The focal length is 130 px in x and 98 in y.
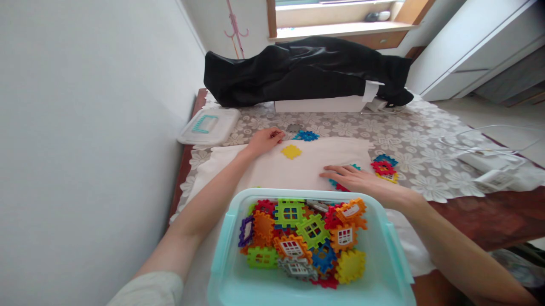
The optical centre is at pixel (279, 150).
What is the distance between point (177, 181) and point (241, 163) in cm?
21.6

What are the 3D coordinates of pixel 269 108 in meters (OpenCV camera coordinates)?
(-0.042, -0.237, 0.576)

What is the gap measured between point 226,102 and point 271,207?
53.0cm

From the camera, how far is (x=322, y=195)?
22.3 centimetres

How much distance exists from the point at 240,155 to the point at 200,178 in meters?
0.141

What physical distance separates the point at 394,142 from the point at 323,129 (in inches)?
9.23

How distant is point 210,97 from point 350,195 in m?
0.763

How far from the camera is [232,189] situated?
0.329m

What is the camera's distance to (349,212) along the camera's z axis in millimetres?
224

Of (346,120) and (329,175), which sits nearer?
(329,175)

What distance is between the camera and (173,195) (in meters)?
0.366

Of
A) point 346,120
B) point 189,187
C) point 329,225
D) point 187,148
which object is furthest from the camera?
point 346,120

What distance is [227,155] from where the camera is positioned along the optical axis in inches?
16.32

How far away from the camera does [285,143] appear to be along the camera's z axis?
43.5 cm

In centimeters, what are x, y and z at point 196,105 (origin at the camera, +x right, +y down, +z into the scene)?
(-38.7, -27.7, 62.7)

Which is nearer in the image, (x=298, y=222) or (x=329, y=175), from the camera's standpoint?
(x=298, y=222)

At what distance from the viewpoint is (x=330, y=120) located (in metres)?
0.525

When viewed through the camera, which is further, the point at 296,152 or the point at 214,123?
the point at 214,123

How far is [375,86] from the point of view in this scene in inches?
16.12

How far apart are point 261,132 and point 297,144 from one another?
0.404 feet

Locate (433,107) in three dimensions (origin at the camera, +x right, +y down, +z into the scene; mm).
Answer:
(647, -241, 566)

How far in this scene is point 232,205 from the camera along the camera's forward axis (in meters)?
0.211

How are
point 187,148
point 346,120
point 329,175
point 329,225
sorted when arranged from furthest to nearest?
1. point 346,120
2. point 187,148
3. point 329,175
4. point 329,225
